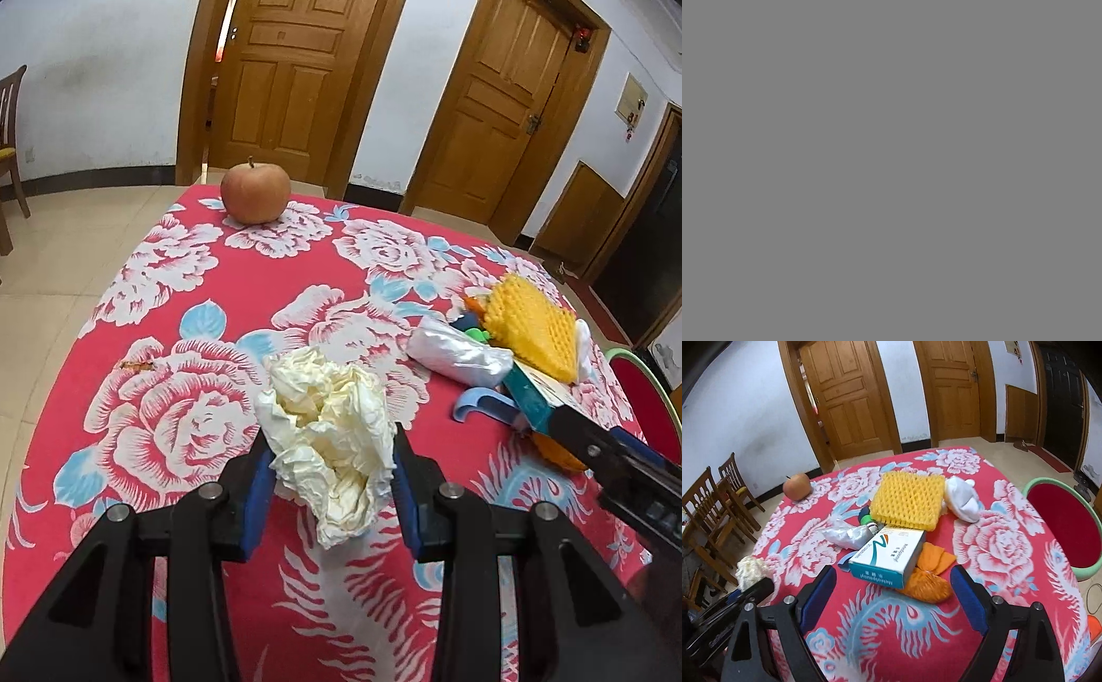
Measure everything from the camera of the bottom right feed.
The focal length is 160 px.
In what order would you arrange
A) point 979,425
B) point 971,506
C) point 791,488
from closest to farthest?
point 971,506, point 791,488, point 979,425

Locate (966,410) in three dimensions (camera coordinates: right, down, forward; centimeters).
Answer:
(98.6, -150.6, 158.1)

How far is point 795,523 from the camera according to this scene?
0.285 m

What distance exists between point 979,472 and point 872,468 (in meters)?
0.241

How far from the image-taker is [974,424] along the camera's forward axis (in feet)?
5.693

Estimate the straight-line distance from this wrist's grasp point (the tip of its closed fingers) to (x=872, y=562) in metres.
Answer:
0.018

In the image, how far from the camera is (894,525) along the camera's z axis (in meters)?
0.186

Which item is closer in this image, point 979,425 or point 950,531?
point 950,531

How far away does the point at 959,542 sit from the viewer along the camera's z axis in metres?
0.183

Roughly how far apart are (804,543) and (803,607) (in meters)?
0.198

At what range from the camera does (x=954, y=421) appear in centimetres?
169.4

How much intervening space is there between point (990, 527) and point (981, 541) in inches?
1.12

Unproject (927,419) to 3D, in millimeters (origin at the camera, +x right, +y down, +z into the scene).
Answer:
(386, -1141, 1493)

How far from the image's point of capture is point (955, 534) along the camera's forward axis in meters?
0.193

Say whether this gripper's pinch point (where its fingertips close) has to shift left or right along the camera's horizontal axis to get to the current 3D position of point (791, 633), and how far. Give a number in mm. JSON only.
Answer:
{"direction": "left", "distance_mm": 44}

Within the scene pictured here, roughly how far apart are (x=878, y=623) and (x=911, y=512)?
123 mm

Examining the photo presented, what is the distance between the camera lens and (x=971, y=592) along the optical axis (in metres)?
0.078

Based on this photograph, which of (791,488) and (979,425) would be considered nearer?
(791,488)

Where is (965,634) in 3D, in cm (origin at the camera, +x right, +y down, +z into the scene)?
(6.7, 10.2, 11.0)

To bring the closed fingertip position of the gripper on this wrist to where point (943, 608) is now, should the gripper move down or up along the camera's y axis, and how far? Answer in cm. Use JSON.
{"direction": "down", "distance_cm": 4.6}

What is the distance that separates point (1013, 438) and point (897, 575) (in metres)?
2.633

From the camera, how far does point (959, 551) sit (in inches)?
6.87

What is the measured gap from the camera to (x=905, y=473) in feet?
0.682

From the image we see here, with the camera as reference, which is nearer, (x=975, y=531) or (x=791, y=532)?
(x=975, y=531)

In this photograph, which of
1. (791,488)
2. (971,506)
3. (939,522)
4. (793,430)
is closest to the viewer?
(971,506)

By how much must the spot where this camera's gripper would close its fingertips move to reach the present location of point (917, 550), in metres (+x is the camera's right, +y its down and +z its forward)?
(0.022, -0.011, 0.021)

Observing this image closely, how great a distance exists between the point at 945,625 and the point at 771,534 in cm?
36.0
